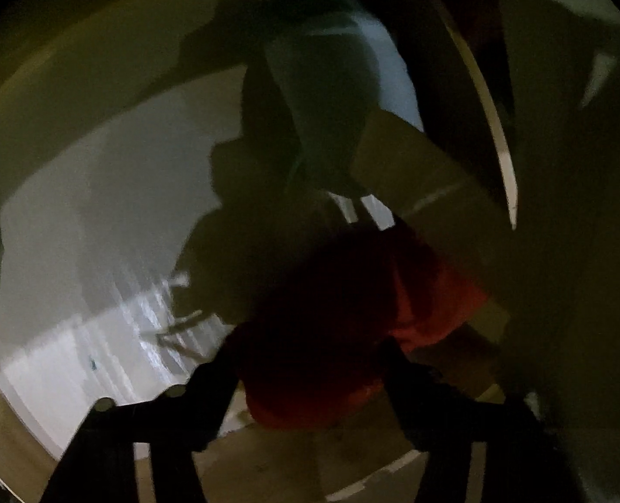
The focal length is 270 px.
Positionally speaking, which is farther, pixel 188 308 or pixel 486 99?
pixel 188 308

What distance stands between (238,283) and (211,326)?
27mm

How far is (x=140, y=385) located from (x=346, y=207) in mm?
154

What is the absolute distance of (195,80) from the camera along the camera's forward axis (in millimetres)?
102

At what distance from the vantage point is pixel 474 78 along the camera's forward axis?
0.072m

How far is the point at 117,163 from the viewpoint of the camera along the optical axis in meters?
0.098

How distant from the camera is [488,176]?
3.54 inches

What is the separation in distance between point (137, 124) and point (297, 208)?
0.301ft

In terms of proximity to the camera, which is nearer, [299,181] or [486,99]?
[486,99]

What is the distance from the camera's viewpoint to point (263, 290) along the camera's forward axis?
0.428 ft

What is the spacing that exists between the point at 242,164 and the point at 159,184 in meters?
0.041

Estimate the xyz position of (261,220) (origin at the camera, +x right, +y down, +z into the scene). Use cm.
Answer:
(-2.3, -1.5, 12.5)

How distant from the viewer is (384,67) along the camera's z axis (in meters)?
0.085

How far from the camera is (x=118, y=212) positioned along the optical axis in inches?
4.04

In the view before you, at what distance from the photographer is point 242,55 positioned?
106 millimetres

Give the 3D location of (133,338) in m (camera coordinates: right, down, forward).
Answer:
(-0.093, 0.045, 0.113)
